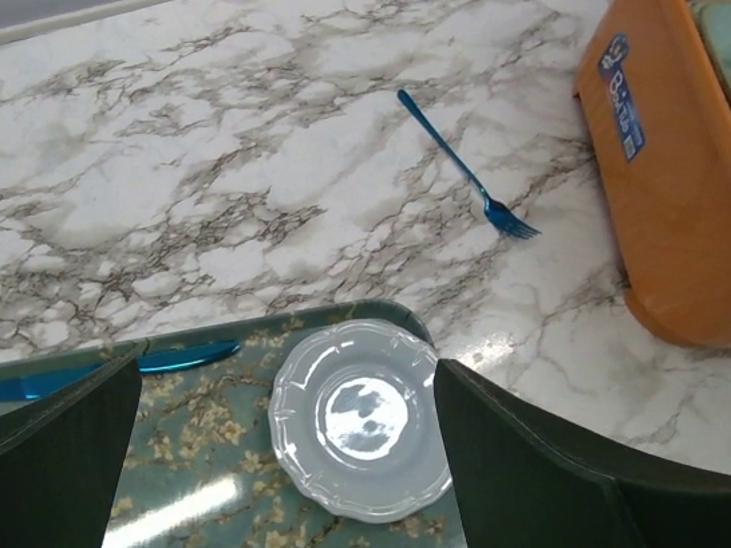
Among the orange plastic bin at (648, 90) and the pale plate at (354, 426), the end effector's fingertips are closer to the pale plate.
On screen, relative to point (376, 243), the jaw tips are lower.
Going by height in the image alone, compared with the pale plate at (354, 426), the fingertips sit higher.
